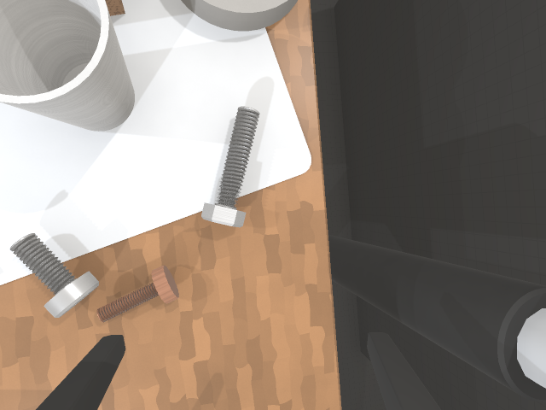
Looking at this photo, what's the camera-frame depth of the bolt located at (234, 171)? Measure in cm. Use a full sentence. The z-distance from the camera to the bolt located at (234, 171) is 23.1 centimetres.
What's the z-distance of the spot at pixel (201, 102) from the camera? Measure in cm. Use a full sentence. Looking through the camera, the spot at pixel (201, 102) is about 24.5 centimetres away.
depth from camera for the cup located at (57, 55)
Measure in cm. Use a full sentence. The camera depth at the cup located at (57, 55) is 20.9 centimetres.
